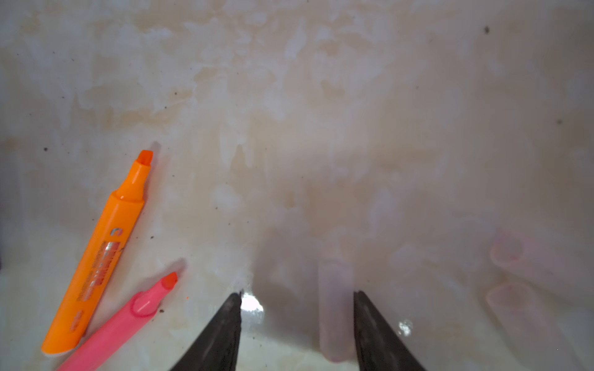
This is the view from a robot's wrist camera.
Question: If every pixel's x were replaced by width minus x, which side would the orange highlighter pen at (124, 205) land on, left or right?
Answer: right

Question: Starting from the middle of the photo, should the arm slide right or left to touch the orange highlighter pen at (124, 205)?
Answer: left

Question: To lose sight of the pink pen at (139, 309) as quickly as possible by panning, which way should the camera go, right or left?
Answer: right

